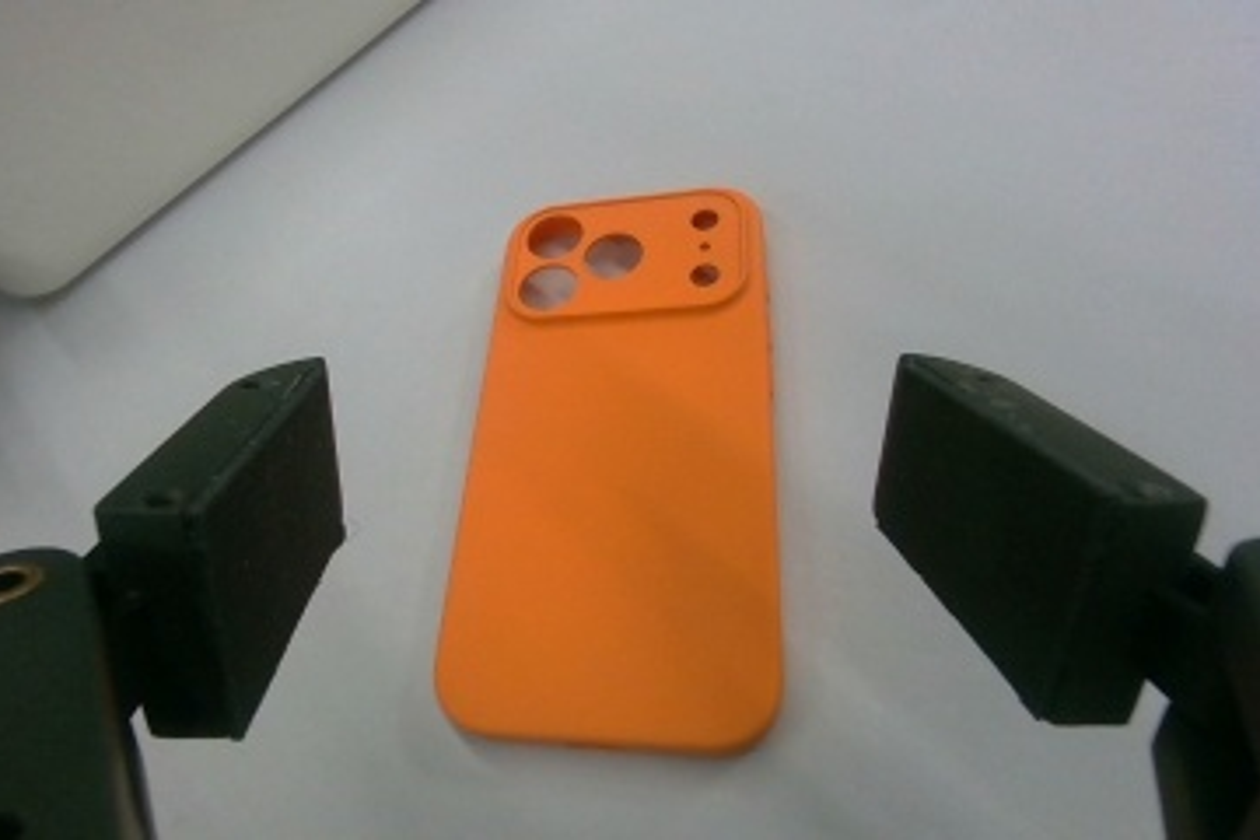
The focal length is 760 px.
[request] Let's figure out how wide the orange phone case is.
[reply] 2.9 inches.
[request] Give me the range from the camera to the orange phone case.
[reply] 7.1 inches.
